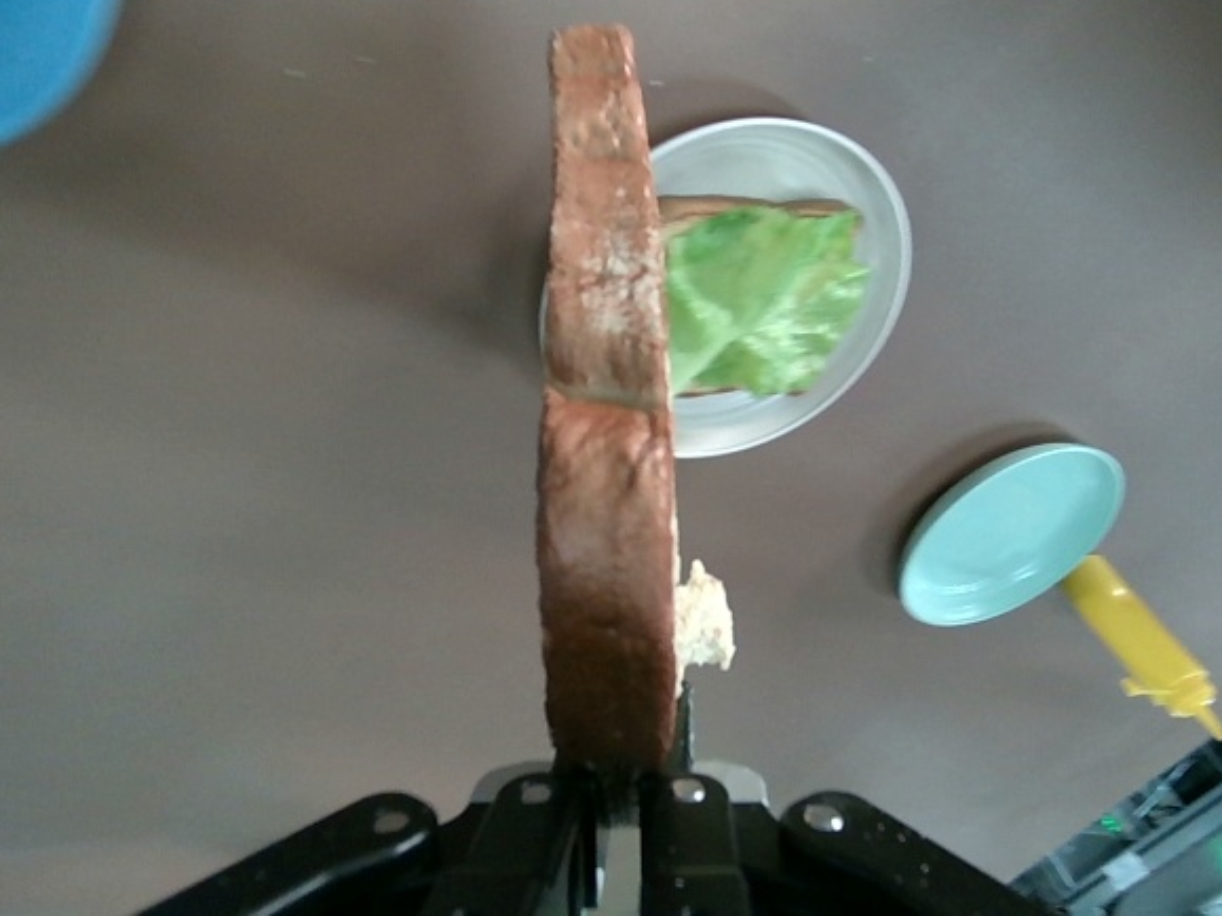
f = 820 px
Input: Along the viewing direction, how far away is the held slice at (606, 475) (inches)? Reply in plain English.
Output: The camera sees the held slice at (606, 475) at a depth of 4.1in.
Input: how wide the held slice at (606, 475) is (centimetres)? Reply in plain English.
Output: From the image, the width of the held slice at (606, 475) is estimated at 1.6cm.
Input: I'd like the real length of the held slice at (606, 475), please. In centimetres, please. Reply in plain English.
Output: Lengthwise, the held slice at (606, 475) comes in at around 12.1cm.
